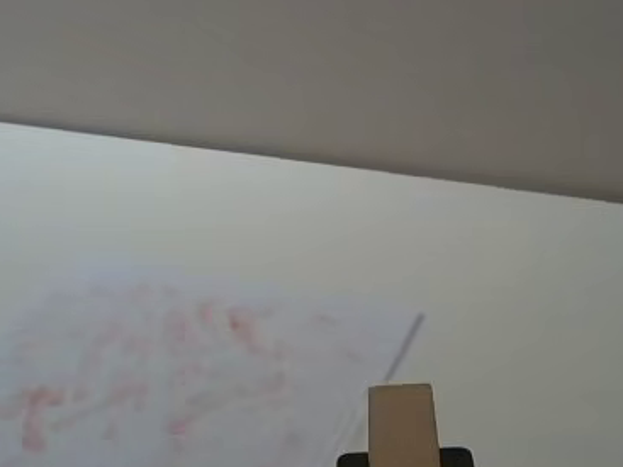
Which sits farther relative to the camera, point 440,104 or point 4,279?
point 440,104

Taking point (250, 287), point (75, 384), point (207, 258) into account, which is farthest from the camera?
point (207, 258)

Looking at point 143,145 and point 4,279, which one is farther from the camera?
point 143,145

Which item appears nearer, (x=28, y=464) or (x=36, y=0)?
(x=28, y=464)

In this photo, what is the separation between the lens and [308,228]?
16.80 inches

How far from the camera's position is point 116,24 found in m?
0.535

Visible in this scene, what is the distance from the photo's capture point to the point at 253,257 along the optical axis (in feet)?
1.323

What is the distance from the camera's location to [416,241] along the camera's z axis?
40.1 centimetres

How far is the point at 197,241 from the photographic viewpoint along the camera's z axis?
425 millimetres

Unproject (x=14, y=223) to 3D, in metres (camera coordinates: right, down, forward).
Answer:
(-0.194, -0.005, 0.465)

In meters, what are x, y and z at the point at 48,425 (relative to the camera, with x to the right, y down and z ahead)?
(-0.115, 0.085, 0.300)

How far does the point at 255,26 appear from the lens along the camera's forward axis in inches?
19.04

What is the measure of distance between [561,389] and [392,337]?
8.5 cm

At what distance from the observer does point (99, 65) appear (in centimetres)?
56.1

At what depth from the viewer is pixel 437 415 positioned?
0.921 ft

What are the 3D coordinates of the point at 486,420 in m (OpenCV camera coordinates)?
(0.075, 0.080, 0.274)

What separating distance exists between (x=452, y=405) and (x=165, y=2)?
1.197ft

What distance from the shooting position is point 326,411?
0.949ft

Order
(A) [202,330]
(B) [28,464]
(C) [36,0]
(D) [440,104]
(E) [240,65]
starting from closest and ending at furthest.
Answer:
1. (B) [28,464]
2. (A) [202,330]
3. (D) [440,104]
4. (E) [240,65]
5. (C) [36,0]

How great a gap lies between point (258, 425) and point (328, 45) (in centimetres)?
27.8

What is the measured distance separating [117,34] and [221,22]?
9.4 centimetres

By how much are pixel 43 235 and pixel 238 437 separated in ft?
0.761

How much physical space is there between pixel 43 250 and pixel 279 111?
19.0cm
